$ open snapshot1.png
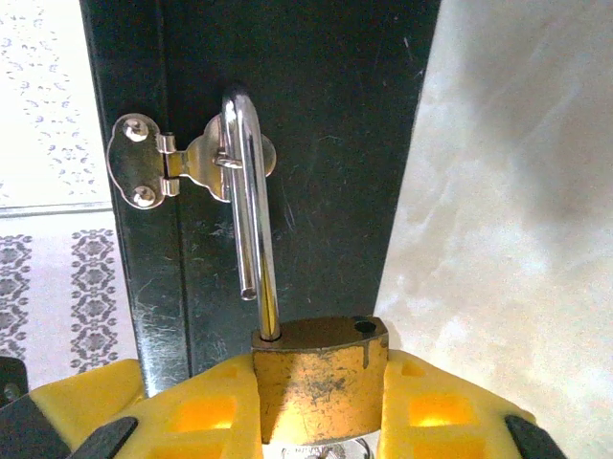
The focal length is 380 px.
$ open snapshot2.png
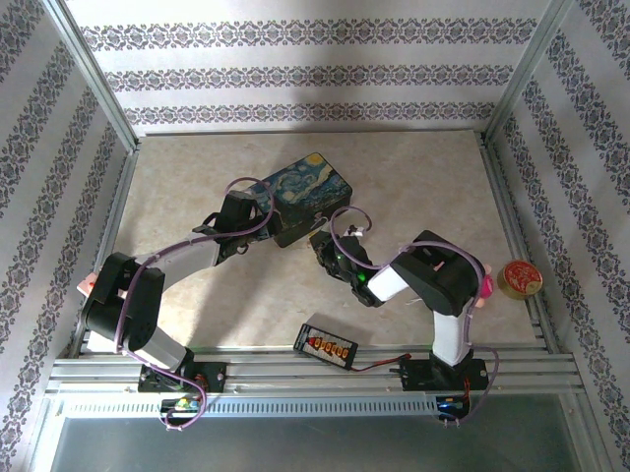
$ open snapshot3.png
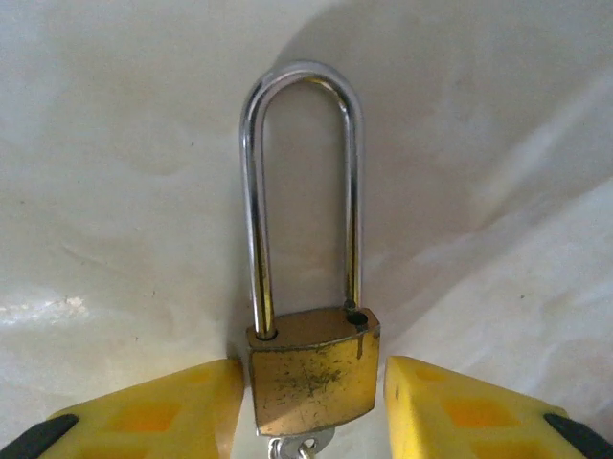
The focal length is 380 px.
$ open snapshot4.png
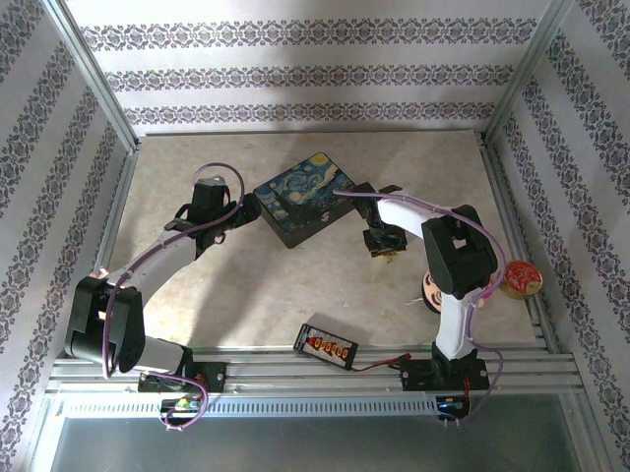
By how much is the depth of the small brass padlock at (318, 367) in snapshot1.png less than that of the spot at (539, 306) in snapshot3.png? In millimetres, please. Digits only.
33
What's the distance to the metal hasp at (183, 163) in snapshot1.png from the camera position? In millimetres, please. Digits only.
91
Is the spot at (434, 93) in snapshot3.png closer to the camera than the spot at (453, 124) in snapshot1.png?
Yes.
